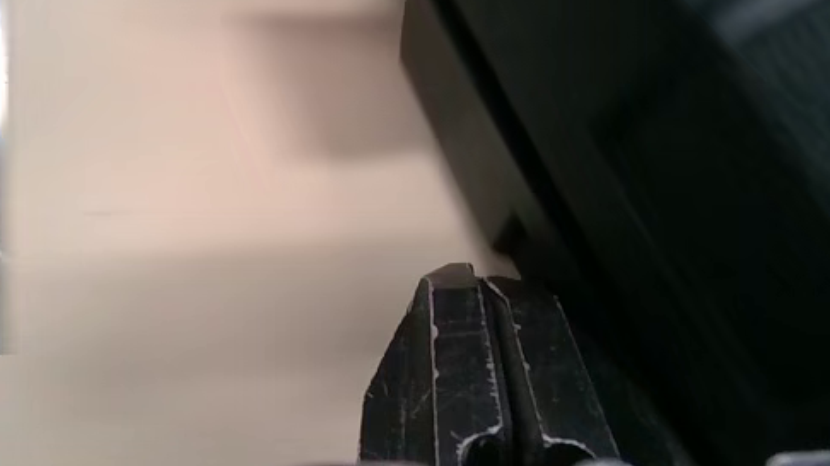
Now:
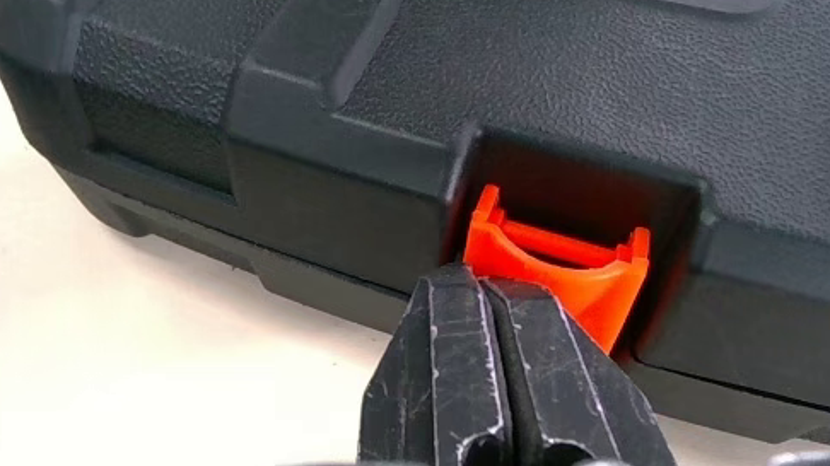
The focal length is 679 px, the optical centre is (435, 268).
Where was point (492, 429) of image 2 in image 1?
on the gripper
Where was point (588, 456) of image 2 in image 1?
on the gripper
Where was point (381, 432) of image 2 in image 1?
on the gripper
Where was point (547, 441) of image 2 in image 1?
on the gripper
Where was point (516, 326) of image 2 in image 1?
on the gripper
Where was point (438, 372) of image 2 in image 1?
on the gripper
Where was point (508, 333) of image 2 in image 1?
on the gripper
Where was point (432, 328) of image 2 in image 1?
on the gripper
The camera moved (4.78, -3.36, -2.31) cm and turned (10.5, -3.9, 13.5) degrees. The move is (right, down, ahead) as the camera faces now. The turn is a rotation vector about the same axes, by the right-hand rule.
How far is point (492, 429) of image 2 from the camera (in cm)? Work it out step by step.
In image 1: it moves with the camera, so can't triangulate
Depth ≈ 6.0 cm
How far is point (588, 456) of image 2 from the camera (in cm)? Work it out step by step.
In image 1: it moves with the camera, so can't triangulate
Depth ≈ 5.8 cm
